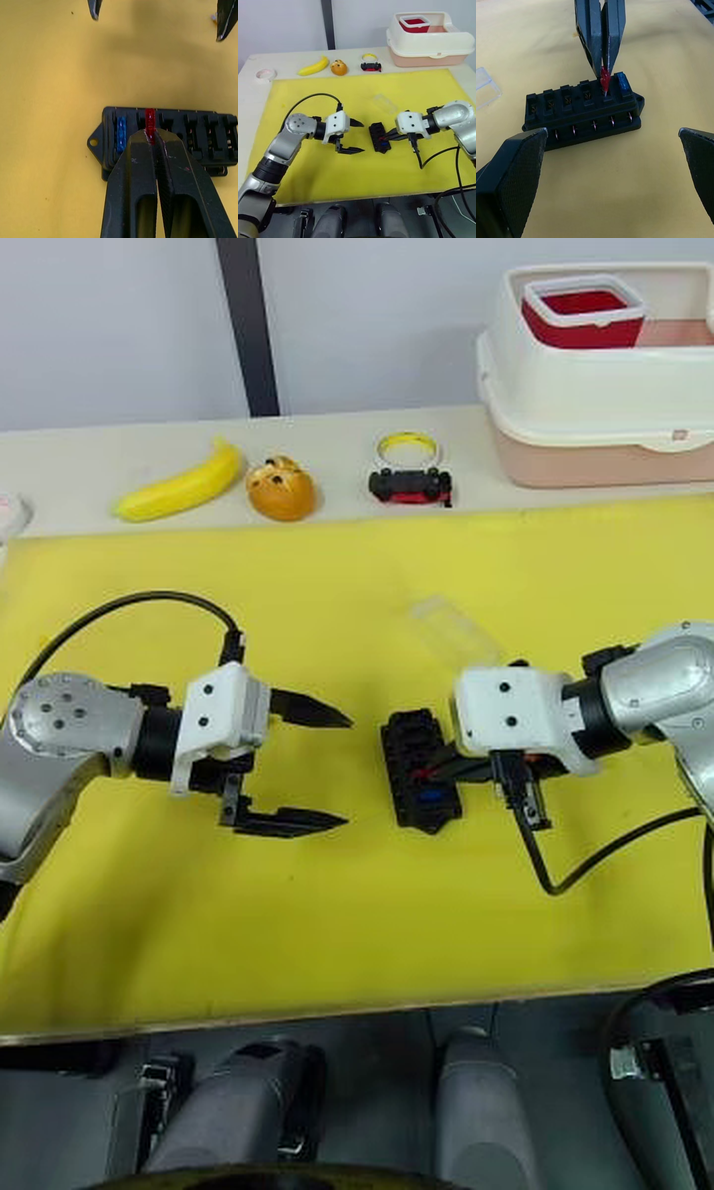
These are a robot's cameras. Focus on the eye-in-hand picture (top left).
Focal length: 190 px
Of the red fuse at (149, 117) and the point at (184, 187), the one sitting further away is the red fuse at (149, 117).
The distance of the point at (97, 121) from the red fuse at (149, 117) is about 5.0 centimeters.
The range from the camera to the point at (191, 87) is 16.3 centimeters.
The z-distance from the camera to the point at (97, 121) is 14.0 centimeters.
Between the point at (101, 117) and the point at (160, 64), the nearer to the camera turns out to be the point at (101, 117).
